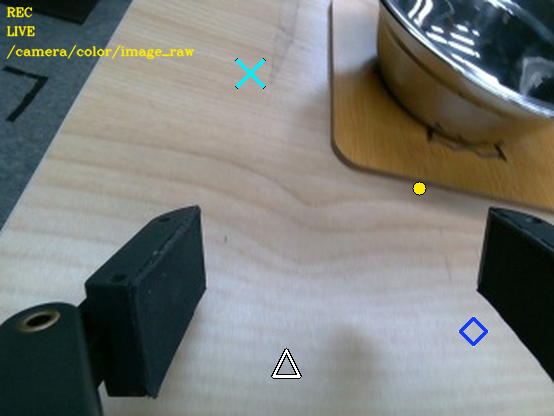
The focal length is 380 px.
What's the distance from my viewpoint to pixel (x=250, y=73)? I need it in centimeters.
approx. 17.8 cm
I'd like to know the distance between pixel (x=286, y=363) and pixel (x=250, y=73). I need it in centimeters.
approx. 12.9 cm
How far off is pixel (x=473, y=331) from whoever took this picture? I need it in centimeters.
approx. 13.2 cm
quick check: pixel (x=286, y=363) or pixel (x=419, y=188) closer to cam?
pixel (x=286, y=363)
